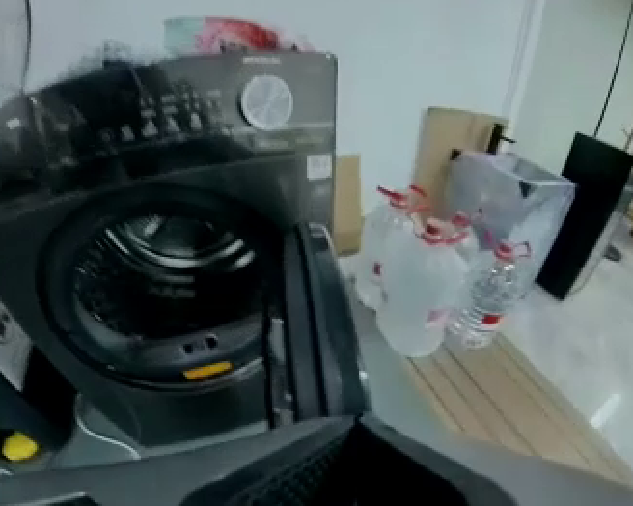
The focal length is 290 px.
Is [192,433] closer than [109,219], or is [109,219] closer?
[109,219]

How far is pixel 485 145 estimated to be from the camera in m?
1.409

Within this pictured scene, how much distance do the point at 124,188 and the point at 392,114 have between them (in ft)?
3.779

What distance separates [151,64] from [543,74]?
217.2cm

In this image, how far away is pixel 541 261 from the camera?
1.333m

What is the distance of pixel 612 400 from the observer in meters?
0.847

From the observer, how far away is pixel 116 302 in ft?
1.660

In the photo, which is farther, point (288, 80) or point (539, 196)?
point (539, 196)

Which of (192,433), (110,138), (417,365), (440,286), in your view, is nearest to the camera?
(110,138)

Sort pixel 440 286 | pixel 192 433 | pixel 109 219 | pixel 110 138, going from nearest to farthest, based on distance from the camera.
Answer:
pixel 110 138 < pixel 109 219 < pixel 192 433 < pixel 440 286

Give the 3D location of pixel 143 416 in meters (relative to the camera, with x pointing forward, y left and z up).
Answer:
(0.615, 0.434, -0.386)

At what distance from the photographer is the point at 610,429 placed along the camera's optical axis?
0.734 metres

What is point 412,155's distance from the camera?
1340 millimetres

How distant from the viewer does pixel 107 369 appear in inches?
20.16

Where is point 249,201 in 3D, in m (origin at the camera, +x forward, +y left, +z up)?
(0.419, 0.096, 0.073)

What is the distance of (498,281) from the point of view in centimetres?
98.0

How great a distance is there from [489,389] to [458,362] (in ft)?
0.540

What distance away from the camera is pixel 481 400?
902 mm

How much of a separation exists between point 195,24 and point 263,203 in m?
0.344

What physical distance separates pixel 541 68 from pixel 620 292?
5.703 feet

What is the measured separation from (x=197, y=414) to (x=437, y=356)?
88.5 cm

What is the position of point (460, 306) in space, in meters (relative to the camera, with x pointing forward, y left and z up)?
(1.094, -0.587, -0.215)
